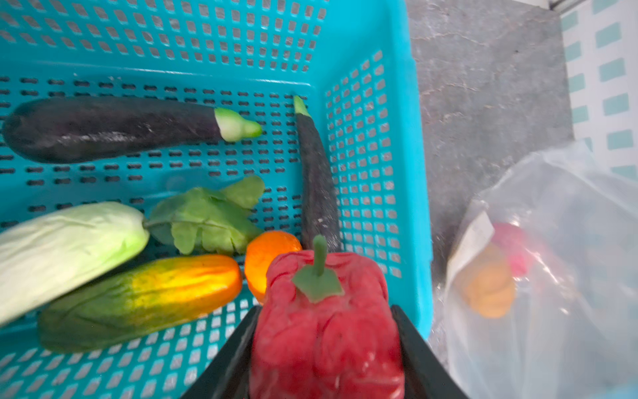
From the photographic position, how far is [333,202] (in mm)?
212

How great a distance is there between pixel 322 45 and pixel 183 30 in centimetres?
11.1

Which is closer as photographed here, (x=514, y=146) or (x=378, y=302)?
(x=378, y=302)

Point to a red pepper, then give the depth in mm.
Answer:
(324, 341), 71 mm

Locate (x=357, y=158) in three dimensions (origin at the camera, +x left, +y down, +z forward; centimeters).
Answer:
(-3.1, -2.9, 20.2)

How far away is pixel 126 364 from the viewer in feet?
0.470

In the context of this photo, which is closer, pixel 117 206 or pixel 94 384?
pixel 94 384

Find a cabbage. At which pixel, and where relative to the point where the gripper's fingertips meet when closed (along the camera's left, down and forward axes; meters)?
(65, 249), offset (0.158, -0.018, 0.043)

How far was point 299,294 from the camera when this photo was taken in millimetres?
83

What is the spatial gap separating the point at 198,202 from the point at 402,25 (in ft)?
0.650

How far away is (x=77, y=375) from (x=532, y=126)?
60.6 centimetres

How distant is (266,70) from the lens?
0.218m

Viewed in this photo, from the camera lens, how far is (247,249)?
18.3cm

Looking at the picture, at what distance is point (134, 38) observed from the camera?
0.565ft

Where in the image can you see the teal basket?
(414, 173)

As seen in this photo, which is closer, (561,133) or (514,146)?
(514,146)

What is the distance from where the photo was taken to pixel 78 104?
148 millimetres

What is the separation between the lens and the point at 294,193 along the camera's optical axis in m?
0.234

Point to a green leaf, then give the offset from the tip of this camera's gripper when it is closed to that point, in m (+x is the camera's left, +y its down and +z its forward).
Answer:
[207, 220], offset (0.091, -0.030, 0.083)

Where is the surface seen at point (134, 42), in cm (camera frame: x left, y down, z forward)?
(14.6, -10.8, 17.2)

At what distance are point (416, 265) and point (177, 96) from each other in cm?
24.1
